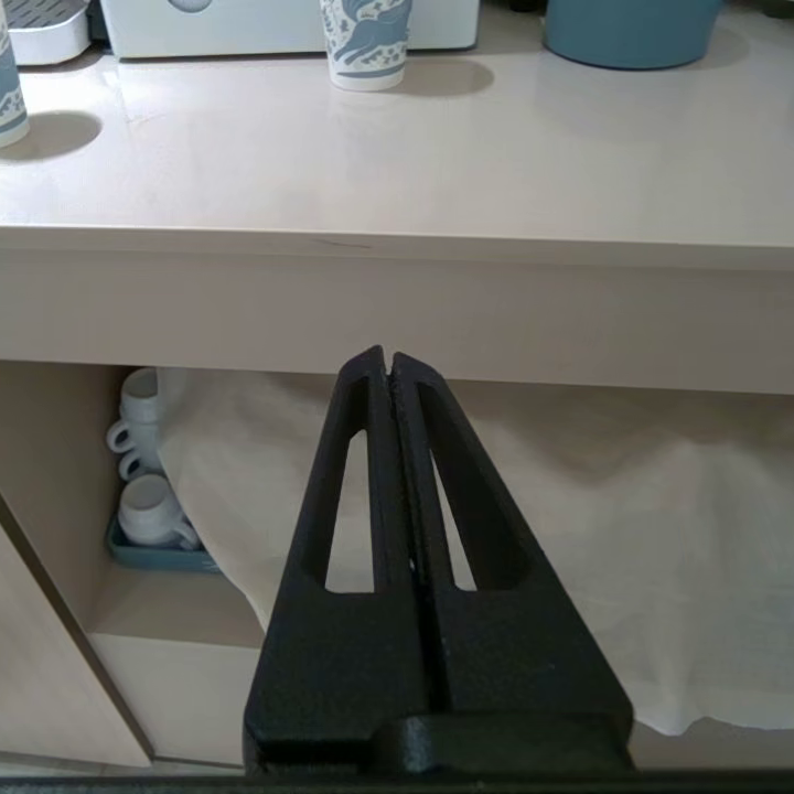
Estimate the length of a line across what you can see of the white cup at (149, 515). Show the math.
Physical span ≈ 7.8 cm
Endpoints: (131, 482), (166, 545)
Apparent span = √((166 - 131)² + (545 - 482)²) = 72 px
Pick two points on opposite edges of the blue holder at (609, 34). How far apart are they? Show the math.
Physical span ≈ 11.1 cm
Endpoints: (545, 34), (710, 34)
Apparent span = 710 - 545 = 165 px
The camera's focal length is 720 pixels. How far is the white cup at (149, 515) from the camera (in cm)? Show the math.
Distance from the camera = focal length × physical span / apparent span = 720 × 7.8 / 72 = 78.0 cm
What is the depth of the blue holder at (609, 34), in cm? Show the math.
Distance from the camera = focal length × physical span / apparent span = 720 × 11.1 / 165 = 48.4 cm
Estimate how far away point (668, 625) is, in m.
0.66
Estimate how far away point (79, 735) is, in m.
0.92
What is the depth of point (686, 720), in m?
0.68
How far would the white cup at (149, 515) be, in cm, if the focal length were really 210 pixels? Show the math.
Distance from the camera = focal length × physical span / apparent span = 210 × 7.8 / 72 = 22.8 cm
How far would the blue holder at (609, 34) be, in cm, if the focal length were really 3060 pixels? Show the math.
Distance from the camera = focal length × physical span / apparent span = 3060 × 11.1 / 165 = 205.9 cm
